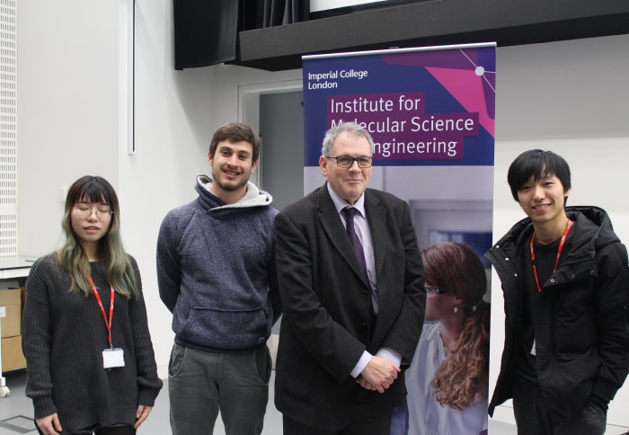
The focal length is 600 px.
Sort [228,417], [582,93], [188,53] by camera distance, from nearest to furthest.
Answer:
[228,417], [582,93], [188,53]

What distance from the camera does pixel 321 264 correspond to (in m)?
1.85

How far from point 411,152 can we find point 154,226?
2702mm

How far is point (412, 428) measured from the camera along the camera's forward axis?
232cm

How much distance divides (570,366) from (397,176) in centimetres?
94

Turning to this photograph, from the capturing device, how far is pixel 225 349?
2.04m

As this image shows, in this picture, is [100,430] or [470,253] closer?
[100,430]

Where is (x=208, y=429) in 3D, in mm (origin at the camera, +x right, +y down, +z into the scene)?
(-374, 743, 2113)

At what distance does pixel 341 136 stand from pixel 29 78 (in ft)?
12.0

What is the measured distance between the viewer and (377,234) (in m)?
1.92

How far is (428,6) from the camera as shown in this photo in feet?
11.1

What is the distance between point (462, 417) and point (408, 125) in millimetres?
1132

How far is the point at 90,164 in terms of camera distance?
4.32m

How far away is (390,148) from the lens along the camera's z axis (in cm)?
236

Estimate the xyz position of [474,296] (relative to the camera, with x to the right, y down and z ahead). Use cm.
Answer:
(61, 30, 230)

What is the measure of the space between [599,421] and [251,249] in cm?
120

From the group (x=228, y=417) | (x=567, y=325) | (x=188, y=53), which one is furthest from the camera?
(x=188, y=53)

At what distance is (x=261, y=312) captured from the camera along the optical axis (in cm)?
208

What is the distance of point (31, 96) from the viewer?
4637 millimetres

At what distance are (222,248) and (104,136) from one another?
8.41ft

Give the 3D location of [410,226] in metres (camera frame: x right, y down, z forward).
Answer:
(0.32, 0.03, 2.01)

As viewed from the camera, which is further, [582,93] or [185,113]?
[185,113]
